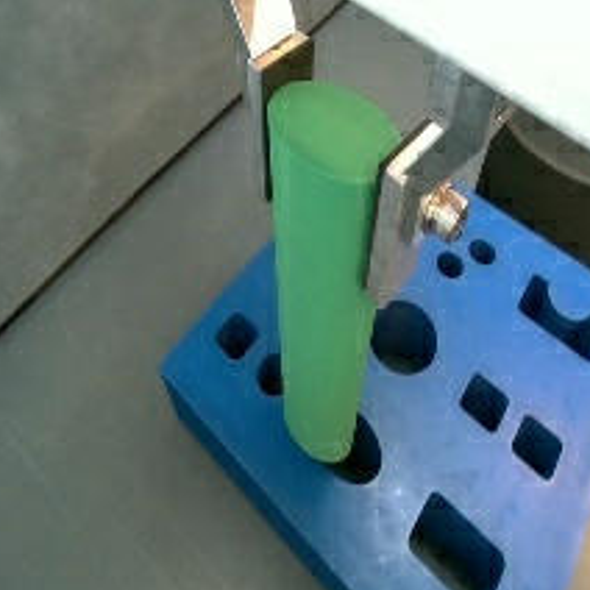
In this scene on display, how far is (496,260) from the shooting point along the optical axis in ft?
0.986

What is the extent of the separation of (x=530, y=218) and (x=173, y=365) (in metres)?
0.304

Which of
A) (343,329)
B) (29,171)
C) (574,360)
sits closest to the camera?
(343,329)

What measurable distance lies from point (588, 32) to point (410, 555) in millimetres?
197

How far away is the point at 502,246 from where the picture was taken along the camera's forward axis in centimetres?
30.6

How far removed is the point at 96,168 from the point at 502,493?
14.25 inches

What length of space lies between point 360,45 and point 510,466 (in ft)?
1.355

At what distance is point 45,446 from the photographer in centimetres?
29.7

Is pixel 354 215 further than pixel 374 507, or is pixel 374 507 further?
pixel 374 507

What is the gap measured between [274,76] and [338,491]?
0.161 meters

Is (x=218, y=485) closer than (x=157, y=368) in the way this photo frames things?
Yes

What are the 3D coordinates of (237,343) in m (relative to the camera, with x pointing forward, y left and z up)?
(0.302, 0.039, -0.025)

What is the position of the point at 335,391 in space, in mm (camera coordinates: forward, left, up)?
(194, -18, -32)

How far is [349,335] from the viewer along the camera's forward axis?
16.9 centimetres

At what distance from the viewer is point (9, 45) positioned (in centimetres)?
34.8

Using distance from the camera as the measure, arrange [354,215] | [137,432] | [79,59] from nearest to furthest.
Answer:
[354,215] → [137,432] → [79,59]

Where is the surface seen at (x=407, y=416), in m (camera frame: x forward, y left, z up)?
(0.249, -0.065, -0.052)

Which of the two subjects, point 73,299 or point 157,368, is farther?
point 73,299

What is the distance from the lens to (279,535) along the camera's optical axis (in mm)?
264

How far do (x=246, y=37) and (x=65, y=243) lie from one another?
29.2 centimetres

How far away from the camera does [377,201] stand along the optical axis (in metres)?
0.130

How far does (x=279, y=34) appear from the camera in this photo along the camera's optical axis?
144 millimetres

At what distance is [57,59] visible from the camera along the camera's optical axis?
1.205ft
